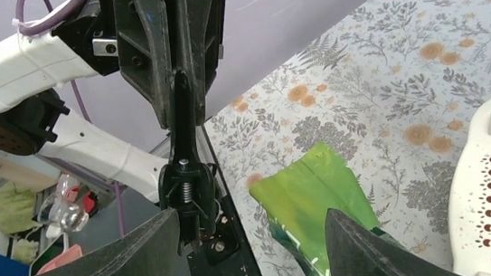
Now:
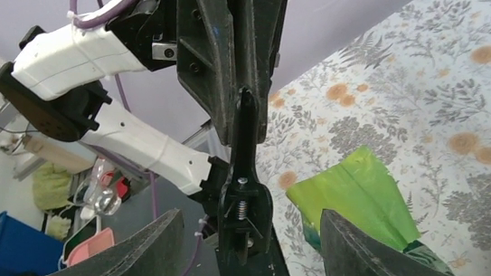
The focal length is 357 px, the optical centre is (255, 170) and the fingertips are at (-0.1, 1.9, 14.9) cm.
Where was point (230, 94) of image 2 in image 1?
[166, 77]
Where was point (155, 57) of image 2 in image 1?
[97, 53]
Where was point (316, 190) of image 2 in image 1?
[278, 187]
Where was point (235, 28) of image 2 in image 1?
[170, 16]
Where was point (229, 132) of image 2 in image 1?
[167, 114]
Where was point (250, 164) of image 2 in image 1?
[190, 145]
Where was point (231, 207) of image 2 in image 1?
[174, 189]
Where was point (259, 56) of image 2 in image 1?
[193, 40]
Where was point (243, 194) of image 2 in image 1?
[185, 175]
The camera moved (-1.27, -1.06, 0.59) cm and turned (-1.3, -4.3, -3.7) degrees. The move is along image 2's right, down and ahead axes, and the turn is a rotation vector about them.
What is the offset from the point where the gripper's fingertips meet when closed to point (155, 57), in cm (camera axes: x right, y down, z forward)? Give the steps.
Match in image 1: (97, 53)
Lens distortion: too large to triangulate
Depth ≈ 21.6 cm
Right of the camera = (x - centre x) × depth / focal length = (155 - 255) × 21.6 / 357 = -6.1 cm
Down from the camera = (y - centre y) × depth / focal length = (57 - 170) × 21.6 / 357 = -6.8 cm
Offset = (right, down, depth) - fingertips = (-6.1, -6.8, 21.6) - (-0.1, 1.9, 14.9) = (-6.0, -8.7, 6.7) cm
Between the fingers? no
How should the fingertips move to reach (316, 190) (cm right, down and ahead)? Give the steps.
Match in image 1: (278, 187)
Lens distortion: small
Corrected for the turn = (278, 187) rotated by (1.3, 4.3, 3.7) degrees = (304, 181)
Parallax in x = 304 - 316 = -12 px
Pixels from centre = 304 - 255 = 49 px
Depth = (focal length × move right - pixels from centre × move ahead) / parallax = (357 × (-1.27) - 49 × 0.59) / (-12) = (-453.39 - 28.91) / (-12) = -482.3 / (-12) = 40.2 cm
Right of the camera = (x - centre x) × depth / focal length = (316 - 255) × 40.2 / 357 = 6.9 cm
Down from the camera = (y - centre y) × depth / focal length = (190 - 170) × 40.2 / 357 = 2.3 cm
Offset = (right, down, depth) - fingertips = (6.9, 2.3, 40.2) - (-0.1, 1.9, 14.9) = (7.0, 0.4, 25.3) cm
Between the fingers? no
